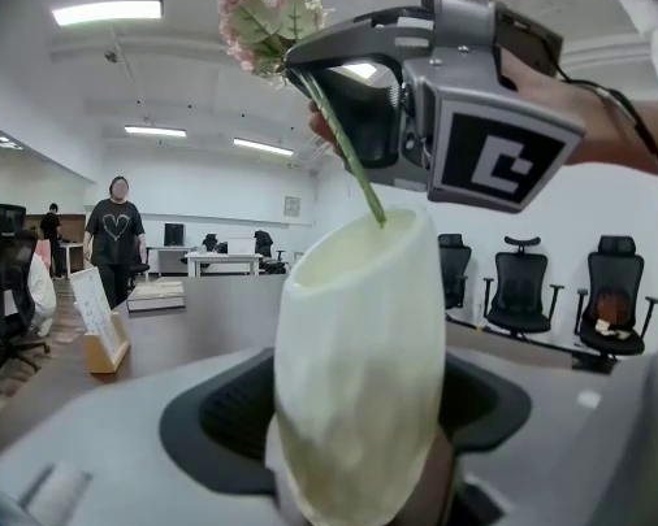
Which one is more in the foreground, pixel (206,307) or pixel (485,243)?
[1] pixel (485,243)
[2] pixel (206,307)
2
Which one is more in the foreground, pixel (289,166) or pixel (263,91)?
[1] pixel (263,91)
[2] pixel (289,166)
1
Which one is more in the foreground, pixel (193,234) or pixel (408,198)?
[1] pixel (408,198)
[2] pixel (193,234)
1
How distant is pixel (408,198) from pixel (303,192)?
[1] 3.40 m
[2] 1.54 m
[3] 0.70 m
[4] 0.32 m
1
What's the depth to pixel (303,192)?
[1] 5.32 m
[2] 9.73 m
1
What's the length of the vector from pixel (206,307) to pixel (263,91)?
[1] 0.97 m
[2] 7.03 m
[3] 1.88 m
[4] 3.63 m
4
